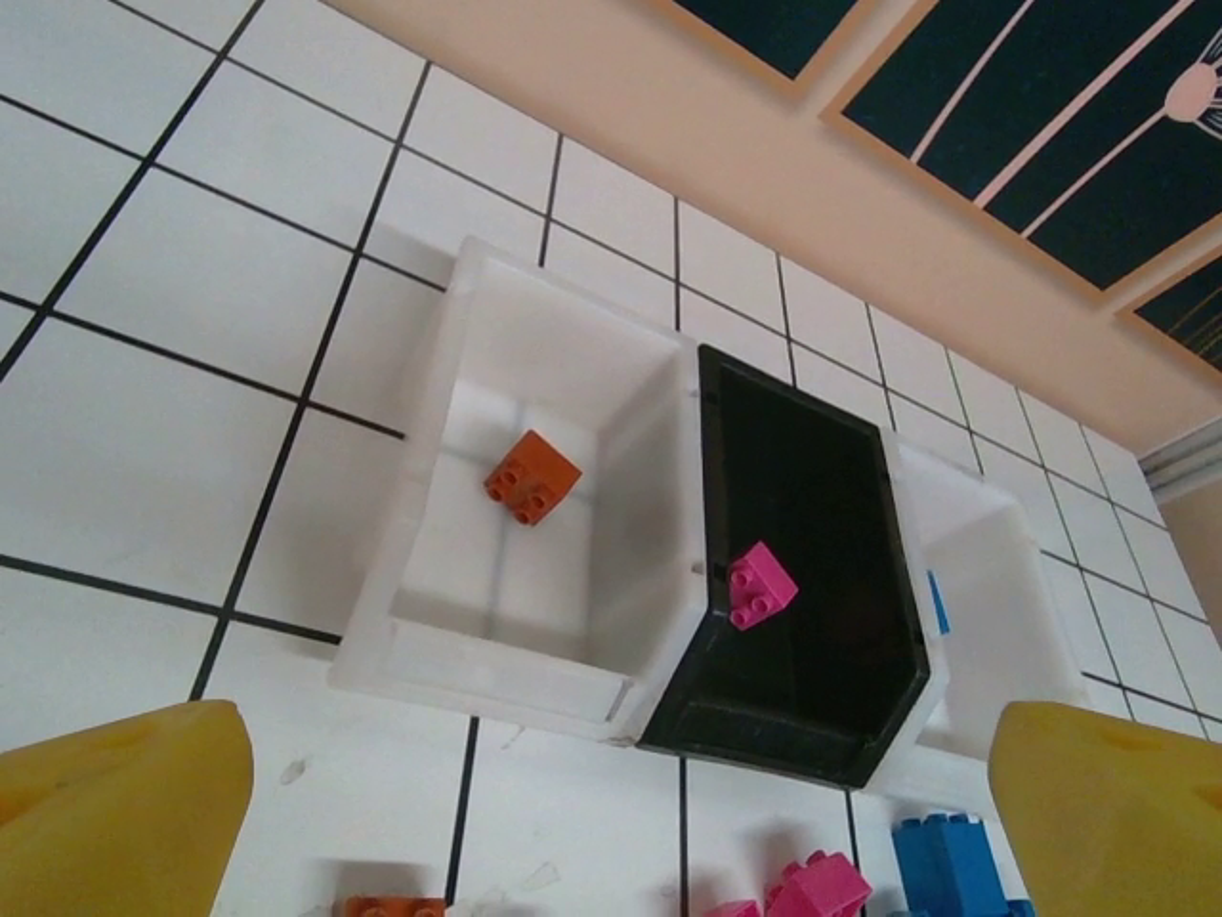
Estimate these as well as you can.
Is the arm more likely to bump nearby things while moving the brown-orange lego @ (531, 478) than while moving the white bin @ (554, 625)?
no
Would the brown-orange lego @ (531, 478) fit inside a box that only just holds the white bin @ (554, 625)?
yes
